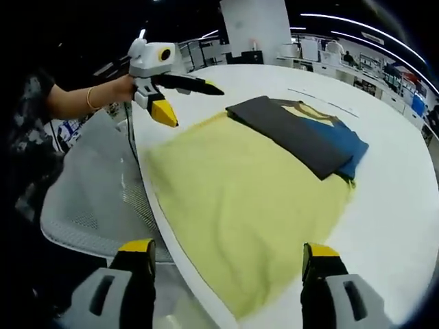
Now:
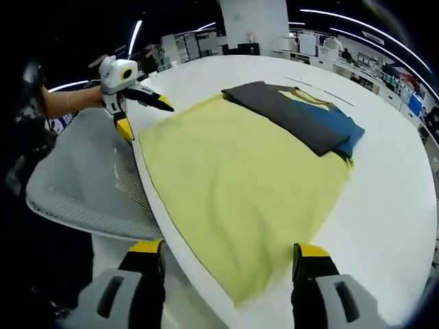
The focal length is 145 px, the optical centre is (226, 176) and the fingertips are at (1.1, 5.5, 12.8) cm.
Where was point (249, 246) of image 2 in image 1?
[250, 268]
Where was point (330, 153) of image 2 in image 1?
[332, 176]
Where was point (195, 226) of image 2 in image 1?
[199, 247]
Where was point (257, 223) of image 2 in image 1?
[258, 246]
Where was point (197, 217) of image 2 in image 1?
[202, 238]
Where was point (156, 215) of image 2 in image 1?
[162, 233]
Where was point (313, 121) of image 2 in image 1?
[317, 140]
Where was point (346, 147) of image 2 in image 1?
[349, 167]
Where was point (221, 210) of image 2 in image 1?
[224, 232]
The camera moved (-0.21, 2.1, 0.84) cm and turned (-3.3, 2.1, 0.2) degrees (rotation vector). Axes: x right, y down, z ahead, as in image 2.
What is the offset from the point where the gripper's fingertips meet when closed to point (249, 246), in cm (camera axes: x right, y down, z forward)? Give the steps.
In image 1: (250, 268)
Lens distortion: too large to triangulate
Depth by eye ≈ 12.6 cm
Right of the camera ≈ 2.2 cm
Down from the camera ≈ 6.6 cm
From the fingertips = (right, down, depth) − fingertips = (2.2, 6.6, 12.6) − (1.1, 5.5, 12.8) = (1.1, 1.1, -0.2) cm
Would closing now pinch that exact spot? maybe
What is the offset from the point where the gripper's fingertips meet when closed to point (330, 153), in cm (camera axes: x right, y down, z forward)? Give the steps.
In image 1: (332, 176)
Lens distortion: too large to triangulate
Depth by eye ≈ 17.9 cm
Right of the camera ≈ 15.9 cm
Down from the camera ≈ -3.5 cm
From the fingertips = (right, down, depth) − fingertips = (15.9, -3.5, 17.9) − (1.1, 5.5, 12.8) = (14.8, -9.0, 5.1) cm
Would closing now pinch that exact spot? no
